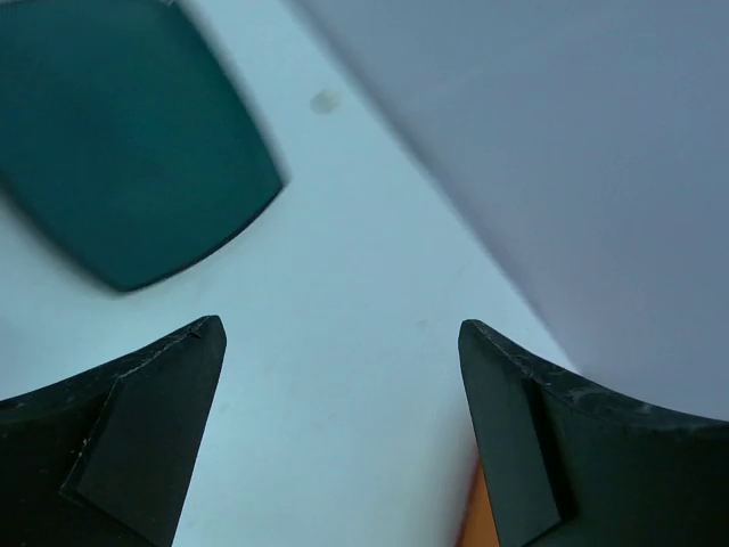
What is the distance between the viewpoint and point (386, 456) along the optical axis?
46.2cm

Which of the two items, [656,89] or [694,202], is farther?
[694,202]

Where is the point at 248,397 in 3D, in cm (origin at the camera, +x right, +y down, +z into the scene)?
(-8.6, 9.6, 35.8)

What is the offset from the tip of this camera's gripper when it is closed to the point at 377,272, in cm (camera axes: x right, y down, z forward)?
(2.9, -2.2, 32.9)

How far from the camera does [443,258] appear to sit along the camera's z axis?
0.568 meters

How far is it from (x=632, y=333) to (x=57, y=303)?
76.9cm

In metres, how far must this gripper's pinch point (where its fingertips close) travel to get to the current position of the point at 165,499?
0.069

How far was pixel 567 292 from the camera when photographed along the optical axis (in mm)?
679

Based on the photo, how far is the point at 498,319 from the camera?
64.8 cm

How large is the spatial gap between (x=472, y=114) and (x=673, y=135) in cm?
18.9

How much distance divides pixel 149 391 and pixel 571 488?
86 millimetres

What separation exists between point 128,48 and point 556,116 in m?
0.382

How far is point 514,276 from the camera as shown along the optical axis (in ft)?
2.256

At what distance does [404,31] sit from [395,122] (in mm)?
111

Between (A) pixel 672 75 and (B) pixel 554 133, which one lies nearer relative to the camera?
(A) pixel 672 75

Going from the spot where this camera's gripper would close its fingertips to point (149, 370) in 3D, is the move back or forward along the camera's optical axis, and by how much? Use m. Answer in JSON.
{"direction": "back", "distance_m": 0.049}

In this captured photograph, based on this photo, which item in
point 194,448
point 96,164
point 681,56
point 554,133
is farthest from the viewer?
point 554,133

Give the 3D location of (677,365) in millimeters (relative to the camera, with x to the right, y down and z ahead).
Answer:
(540, 147, 744)

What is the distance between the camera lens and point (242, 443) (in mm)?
350

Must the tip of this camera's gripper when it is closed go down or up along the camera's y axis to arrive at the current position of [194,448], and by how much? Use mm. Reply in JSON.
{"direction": "down", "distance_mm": 32}

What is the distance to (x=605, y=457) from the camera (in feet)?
0.200

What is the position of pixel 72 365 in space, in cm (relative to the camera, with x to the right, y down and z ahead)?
(-17.6, 5.4, 27.4)

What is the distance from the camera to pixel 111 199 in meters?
0.283

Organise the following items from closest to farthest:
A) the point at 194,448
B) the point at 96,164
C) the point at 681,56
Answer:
the point at 194,448 → the point at 96,164 → the point at 681,56

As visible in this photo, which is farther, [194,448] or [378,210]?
[378,210]

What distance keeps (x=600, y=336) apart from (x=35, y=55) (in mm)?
813

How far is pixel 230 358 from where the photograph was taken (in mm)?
350
